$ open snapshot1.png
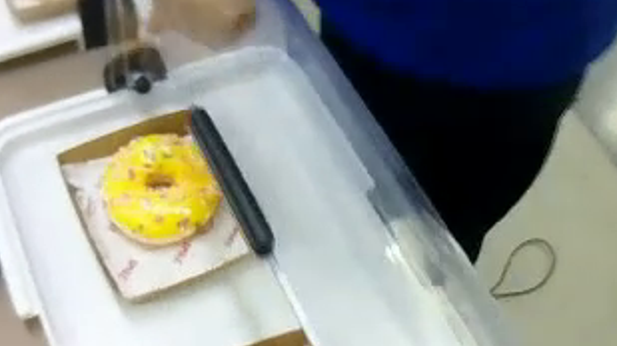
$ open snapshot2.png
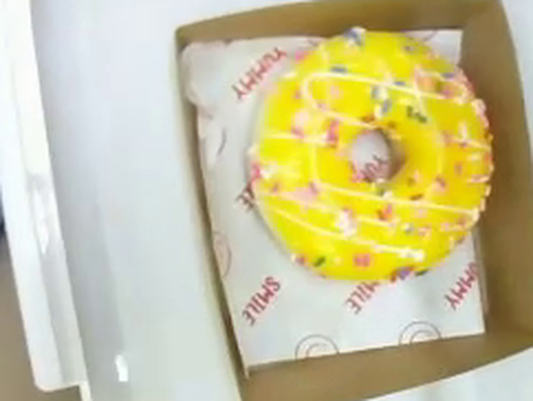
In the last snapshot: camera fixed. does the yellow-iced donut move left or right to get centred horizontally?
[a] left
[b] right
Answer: [a] left
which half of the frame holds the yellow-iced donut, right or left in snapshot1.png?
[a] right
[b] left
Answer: [b] left
